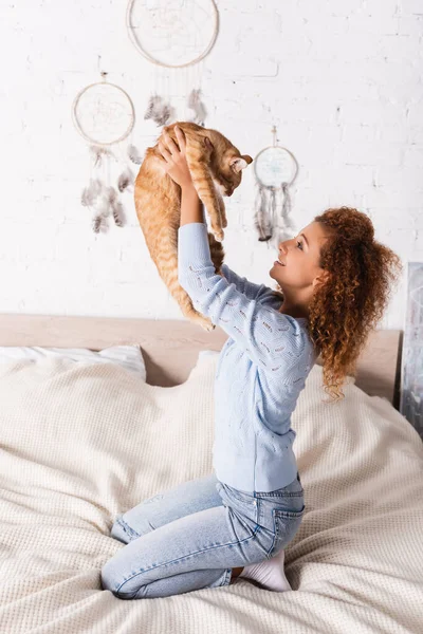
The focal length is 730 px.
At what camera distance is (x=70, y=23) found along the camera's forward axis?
102 inches

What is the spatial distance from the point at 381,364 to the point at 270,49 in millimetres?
1191

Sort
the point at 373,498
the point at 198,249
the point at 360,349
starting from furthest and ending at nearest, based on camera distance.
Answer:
the point at 373,498 → the point at 360,349 → the point at 198,249

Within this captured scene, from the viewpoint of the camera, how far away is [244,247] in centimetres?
270

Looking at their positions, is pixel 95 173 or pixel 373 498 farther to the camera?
pixel 95 173

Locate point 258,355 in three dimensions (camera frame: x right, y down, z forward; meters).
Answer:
(0.09, 0.07, 1.41)

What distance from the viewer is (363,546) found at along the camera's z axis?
5.57ft

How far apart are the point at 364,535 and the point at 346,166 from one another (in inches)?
54.2

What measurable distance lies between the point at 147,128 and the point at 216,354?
0.85 meters

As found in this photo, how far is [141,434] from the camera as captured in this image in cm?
218

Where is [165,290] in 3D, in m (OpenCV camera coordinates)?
(-0.17, -0.10, 2.74)

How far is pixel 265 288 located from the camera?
173cm

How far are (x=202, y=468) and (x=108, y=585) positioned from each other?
577 millimetres

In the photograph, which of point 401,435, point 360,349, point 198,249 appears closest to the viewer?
point 198,249

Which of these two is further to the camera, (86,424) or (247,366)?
(86,424)

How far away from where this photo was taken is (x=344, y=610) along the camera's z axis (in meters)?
1.43

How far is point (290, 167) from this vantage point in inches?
103

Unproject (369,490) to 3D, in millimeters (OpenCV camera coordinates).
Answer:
(425, 468, 1969)

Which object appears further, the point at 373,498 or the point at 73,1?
the point at 73,1

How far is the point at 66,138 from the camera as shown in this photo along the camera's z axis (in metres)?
2.66

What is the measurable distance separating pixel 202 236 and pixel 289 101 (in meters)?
1.42

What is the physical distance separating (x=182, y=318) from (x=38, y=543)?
1.23 meters

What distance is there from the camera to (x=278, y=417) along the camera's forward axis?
59.1 inches
